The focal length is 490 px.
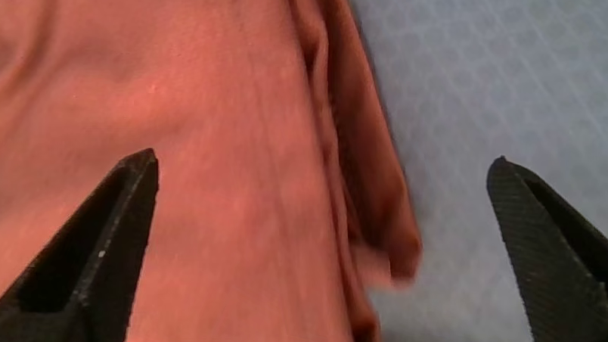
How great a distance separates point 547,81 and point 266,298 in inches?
4.35

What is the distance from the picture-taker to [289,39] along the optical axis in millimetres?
139

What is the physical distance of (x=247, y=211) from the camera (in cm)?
15.6

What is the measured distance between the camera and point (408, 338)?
0.20 meters

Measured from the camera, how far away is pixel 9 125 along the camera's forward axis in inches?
7.11

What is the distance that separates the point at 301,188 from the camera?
14.8 centimetres

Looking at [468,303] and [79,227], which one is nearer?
[79,227]

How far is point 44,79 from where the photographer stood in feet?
0.57

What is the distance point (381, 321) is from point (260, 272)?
0.07 metres

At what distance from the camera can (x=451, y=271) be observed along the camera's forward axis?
0.18m

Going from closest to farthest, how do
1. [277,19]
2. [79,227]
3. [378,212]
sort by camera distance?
[79,227] < [277,19] < [378,212]

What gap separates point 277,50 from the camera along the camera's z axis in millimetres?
141

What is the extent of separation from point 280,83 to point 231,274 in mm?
67

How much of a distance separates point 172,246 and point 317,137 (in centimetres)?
6.7

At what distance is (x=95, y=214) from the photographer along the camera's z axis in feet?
0.29

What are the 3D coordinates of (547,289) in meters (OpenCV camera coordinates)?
(0.044, 0.022, 0.091)

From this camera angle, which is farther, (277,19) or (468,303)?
(468,303)

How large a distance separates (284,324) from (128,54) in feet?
0.34

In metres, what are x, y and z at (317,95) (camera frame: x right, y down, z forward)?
(0.004, -0.022, 0.144)

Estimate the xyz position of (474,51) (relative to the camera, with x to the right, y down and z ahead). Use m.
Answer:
(0.052, -0.036, 0.151)

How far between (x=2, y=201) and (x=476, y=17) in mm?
181

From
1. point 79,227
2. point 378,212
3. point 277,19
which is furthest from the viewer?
point 378,212

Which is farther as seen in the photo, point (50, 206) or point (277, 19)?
point (50, 206)
